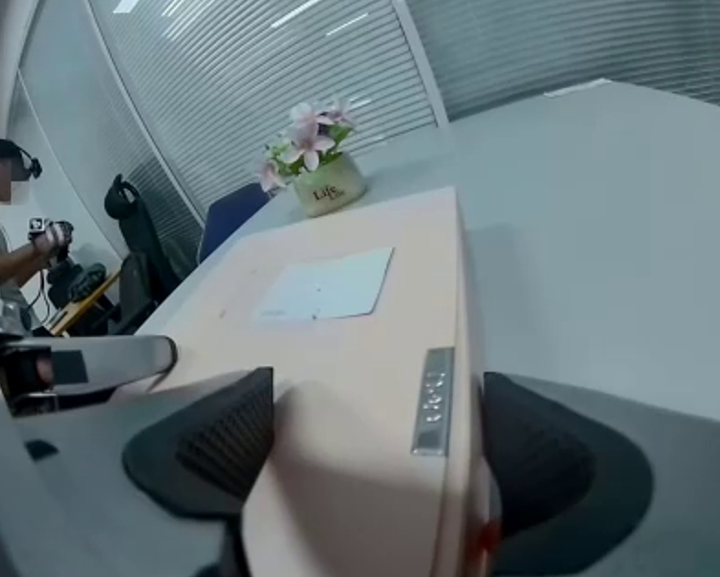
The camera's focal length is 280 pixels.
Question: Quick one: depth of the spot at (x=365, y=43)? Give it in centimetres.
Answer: Approximately 54.1 centimetres.

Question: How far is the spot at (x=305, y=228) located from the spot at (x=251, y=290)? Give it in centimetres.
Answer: Around 4.9 centimetres.

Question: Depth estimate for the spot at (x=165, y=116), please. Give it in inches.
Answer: It's about 31.7 inches away.

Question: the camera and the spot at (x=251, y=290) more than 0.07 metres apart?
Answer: yes

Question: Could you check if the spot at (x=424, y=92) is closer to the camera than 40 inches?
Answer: yes

